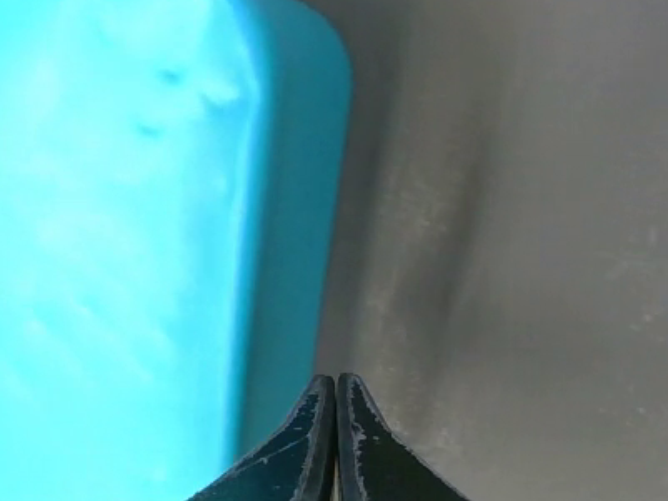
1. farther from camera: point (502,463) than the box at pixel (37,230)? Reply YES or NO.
YES
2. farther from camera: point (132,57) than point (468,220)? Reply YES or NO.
NO
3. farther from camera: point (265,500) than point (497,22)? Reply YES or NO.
NO
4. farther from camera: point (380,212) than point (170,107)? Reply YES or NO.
YES
